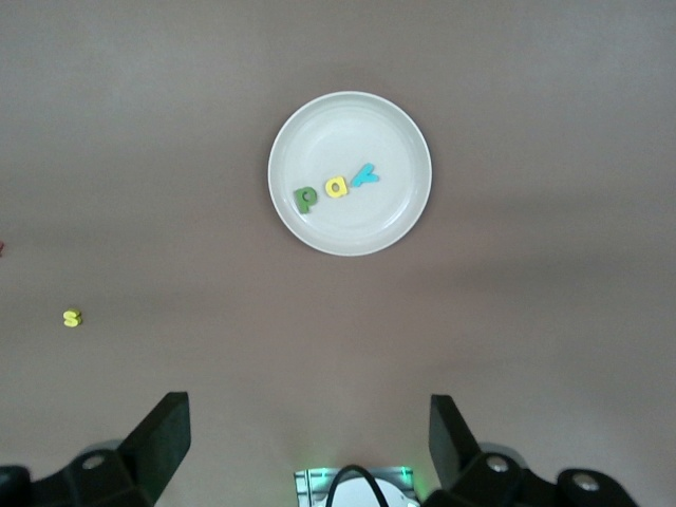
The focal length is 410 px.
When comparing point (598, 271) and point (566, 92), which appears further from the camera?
point (598, 271)

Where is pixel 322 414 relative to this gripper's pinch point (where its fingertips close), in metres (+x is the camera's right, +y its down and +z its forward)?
(-0.017, 0.191, 0.478)

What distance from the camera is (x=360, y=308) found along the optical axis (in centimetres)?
58.0

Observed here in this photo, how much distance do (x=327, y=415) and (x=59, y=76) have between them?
0.59 m

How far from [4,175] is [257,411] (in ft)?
1.57

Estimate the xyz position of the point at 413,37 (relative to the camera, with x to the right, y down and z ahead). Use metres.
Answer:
(0.084, -0.251, 0.468)

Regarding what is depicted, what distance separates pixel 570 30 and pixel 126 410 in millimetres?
809

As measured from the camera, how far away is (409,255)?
21.77 inches

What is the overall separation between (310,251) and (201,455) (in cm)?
40.5

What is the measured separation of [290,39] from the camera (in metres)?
0.47

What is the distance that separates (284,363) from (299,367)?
2.3cm

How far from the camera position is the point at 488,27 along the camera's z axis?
1.523ft

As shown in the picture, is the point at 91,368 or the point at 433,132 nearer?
the point at 433,132

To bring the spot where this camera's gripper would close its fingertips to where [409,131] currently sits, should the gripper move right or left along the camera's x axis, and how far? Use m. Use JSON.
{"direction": "right", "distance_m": 0.092}

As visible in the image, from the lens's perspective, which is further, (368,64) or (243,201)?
(243,201)

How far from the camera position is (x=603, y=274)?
0.56 metres

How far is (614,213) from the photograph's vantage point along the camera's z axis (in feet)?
1.74

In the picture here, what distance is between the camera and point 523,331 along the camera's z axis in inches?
23.16

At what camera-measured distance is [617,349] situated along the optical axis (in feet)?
1.96

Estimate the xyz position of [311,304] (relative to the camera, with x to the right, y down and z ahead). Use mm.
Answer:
(-42, 70, 580)

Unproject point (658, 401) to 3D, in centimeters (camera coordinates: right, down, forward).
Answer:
(49.0, 22.6, 62.4)

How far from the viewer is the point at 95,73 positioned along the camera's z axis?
48.4cm

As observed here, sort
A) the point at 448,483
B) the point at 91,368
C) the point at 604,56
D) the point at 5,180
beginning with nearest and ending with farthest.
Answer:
the point at 448,483 < the point at 604,56 < the point at 5,180 < the point at 91,368

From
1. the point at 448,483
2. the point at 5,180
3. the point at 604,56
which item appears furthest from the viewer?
the point at 5,180

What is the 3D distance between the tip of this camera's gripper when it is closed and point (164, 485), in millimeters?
59

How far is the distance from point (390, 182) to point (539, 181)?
0.626 feet

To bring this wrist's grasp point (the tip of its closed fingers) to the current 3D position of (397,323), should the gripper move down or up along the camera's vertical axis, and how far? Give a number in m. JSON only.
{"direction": "down", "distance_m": 0.039}
